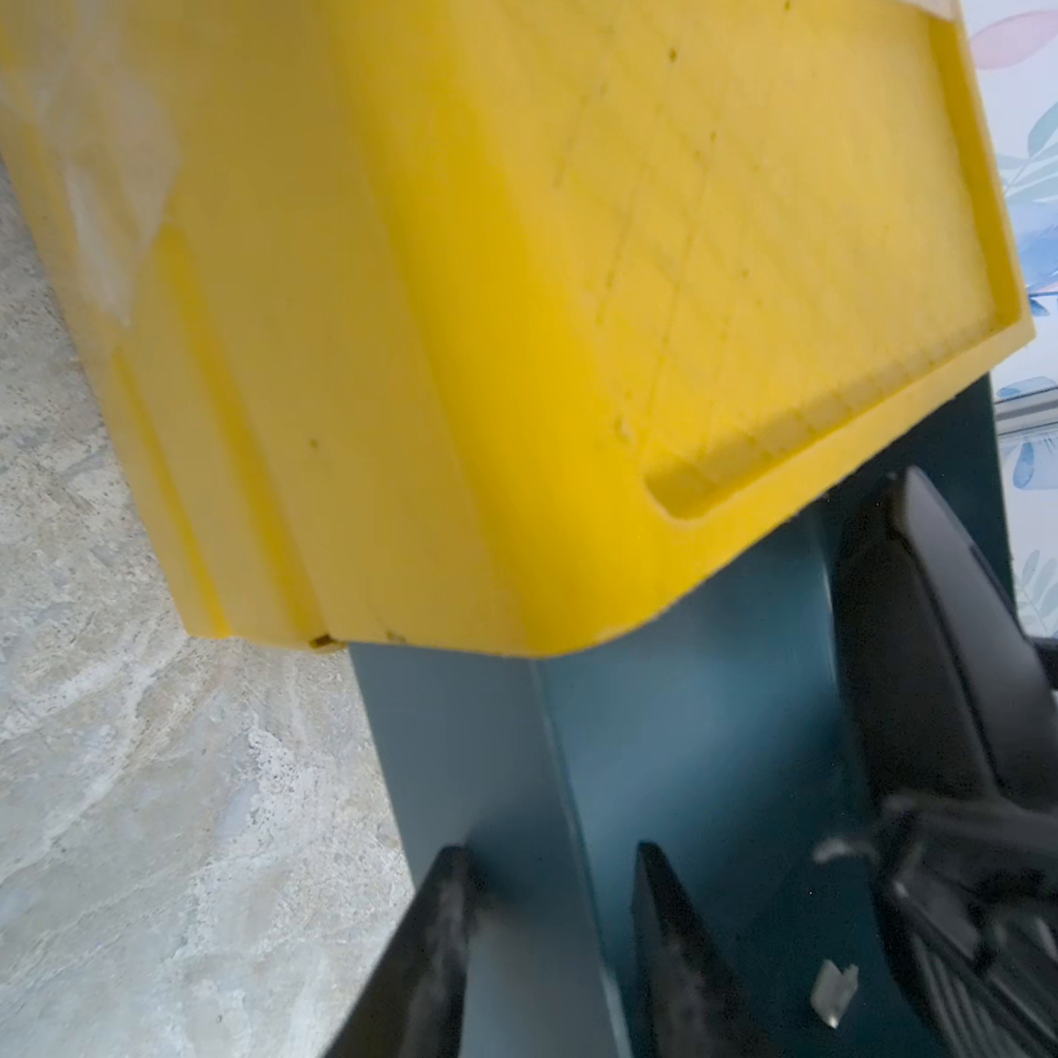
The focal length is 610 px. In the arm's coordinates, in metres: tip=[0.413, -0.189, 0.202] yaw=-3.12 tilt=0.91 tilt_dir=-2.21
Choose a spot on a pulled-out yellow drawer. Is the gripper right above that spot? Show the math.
Pulled-out yellow drawer: pixel (523, 260)
Going straight down, the gripper lands at: (254, 738)
Offset right in the image ≈ -0.037 m, ignoring height (the point only appears right of the landing spot because of the viewpoint)
Offset up in the image ≈ 0.061 m
Image right, in the arm's axes = (cos(yaw), sin(yaw)) = (cos(-3.12), sin(-3.12)) = (-1.000, -0.022)
Image up, in the arm's axes = (-sin(yaw), cos(yaw)) = (0.022, -1.000)
Move = offset right × image right + offset up × image up = -0.037 × (-1.000, -0.022) + 0.061 × (0.022, -1.000) = (0.038, -0.060) m
New position = tip + move = (0.413, -0.189) + (0.038, -0.060) = (0.451, -0.249) m
Distance to move = √(0.038² + (-0.060)²) = 0.071 m
Lined up (within 0.02 m)? 0.071 ≥ 0.02, so no
